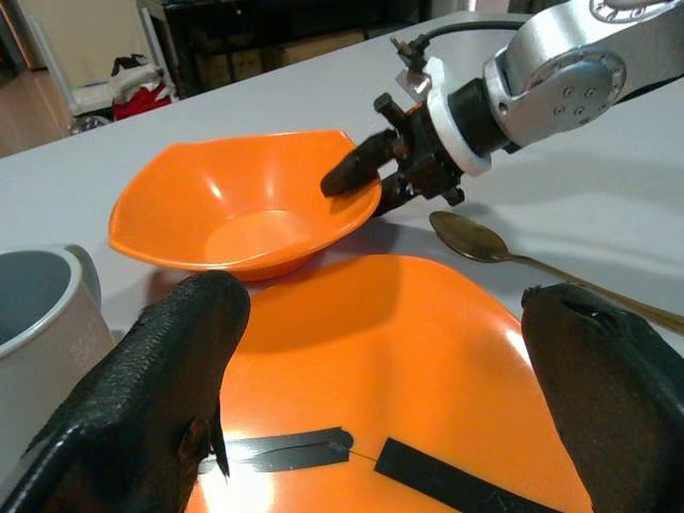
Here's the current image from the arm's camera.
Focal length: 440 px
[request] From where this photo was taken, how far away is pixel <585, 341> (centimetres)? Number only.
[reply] 7.6
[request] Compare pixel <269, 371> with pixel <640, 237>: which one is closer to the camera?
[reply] pixel <269, 371>
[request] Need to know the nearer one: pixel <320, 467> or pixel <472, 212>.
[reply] pixel <320, 467>
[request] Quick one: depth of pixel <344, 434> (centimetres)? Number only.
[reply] 22.6
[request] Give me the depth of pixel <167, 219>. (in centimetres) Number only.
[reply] 33.8
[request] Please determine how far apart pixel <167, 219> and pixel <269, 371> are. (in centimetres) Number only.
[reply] 15.9
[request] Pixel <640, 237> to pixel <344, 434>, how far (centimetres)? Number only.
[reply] 28.4
